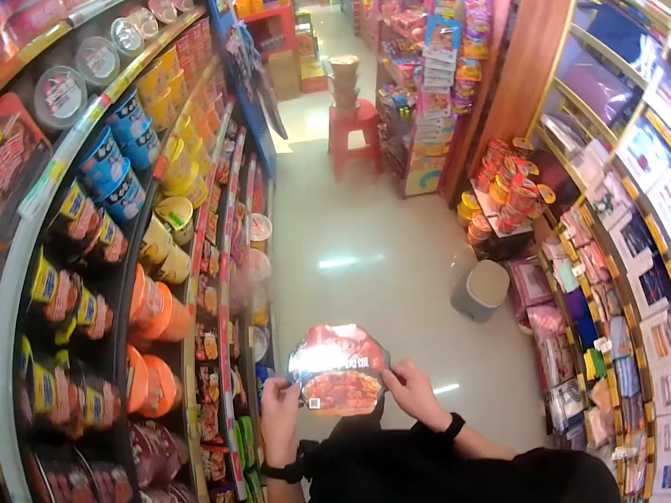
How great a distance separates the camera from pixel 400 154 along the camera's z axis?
160.1 cm

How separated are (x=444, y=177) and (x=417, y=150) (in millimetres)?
277

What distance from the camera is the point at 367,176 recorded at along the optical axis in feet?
6.068

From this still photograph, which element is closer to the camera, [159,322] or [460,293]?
[159,322]

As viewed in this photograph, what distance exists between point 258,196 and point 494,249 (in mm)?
1420

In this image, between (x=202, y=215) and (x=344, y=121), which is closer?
(x=202, y=215)

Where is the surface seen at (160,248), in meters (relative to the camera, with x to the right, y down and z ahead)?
(-0.451, -0.008, 0.636)

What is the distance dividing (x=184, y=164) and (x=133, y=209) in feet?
0.901

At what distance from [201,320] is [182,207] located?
1.183ft

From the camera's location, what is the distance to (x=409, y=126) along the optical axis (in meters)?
1.370

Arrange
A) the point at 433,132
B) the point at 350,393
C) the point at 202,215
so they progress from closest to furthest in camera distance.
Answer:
the point at 350,393
the point at 202,215
the point at 433,132

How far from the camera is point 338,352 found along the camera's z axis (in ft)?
1.547

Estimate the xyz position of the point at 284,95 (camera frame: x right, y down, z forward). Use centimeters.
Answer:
(-49.9, -148.5, 239.7)

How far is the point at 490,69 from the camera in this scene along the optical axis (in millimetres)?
912

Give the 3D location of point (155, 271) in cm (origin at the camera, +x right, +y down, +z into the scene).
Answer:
(-47.3, 5.0, 63.8)

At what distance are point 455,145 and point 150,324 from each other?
1559 millimetres

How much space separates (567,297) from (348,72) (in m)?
1.604

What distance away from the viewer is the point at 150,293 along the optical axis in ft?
1.703

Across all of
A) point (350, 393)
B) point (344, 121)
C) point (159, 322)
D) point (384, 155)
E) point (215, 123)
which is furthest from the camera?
point (384, 155)

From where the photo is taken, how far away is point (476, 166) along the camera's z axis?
1.349m

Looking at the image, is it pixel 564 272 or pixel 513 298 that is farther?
pixel 513 298

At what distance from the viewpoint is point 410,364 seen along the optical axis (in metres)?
0.458

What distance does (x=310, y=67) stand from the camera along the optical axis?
2436 millimetres
